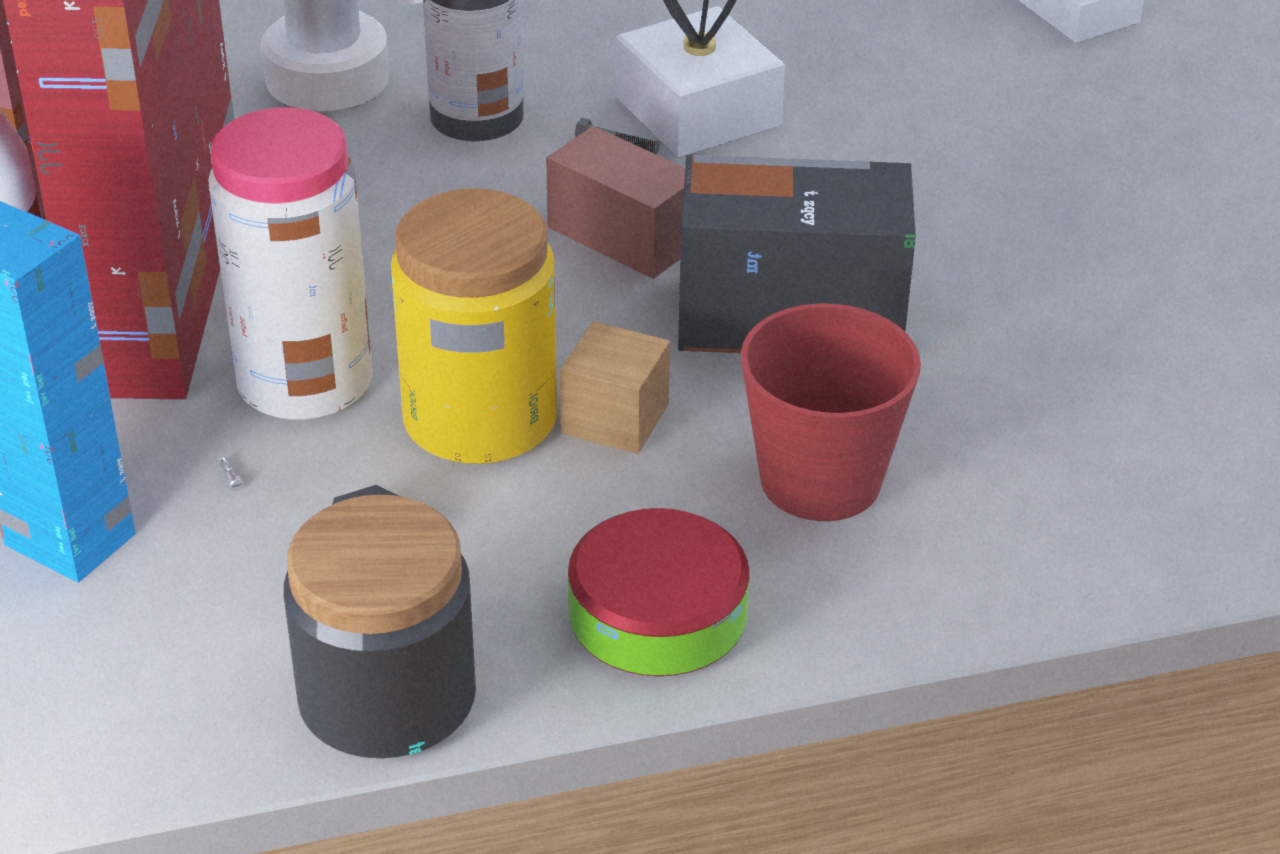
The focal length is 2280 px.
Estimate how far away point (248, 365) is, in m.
1.17
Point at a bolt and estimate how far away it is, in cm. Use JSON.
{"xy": [233, 478], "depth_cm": 114.5}
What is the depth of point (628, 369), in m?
1.16
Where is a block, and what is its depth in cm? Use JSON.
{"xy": [617, 200], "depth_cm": 127.1}
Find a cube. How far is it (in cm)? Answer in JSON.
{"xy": [615, 387], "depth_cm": 115.0}
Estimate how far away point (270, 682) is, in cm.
105.1
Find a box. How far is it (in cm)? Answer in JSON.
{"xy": [55, 406], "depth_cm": 103.4}
